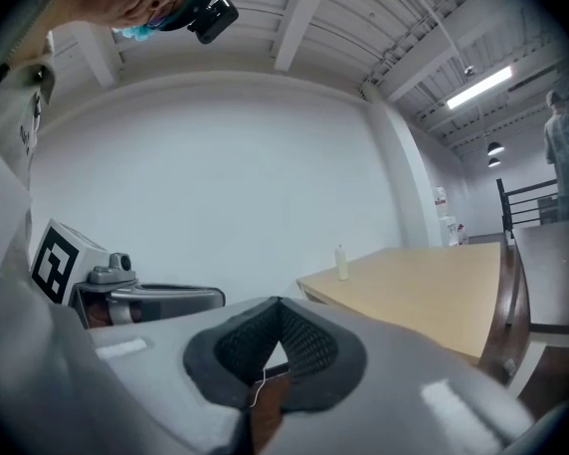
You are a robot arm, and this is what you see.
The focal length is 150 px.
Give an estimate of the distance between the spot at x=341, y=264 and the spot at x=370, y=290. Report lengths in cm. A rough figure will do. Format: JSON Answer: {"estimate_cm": 24}
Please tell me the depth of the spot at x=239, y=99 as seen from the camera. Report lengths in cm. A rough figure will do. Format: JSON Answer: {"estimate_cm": 105}
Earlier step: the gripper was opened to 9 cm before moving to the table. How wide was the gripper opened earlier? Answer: It was opened to 9 cm.
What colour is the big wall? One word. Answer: White
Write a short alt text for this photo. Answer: A wrist-camera view past dark gripper fingers toward a wooden table in a white-walled room.
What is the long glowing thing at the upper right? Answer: A ceiling light
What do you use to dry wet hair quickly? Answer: A hair dryer
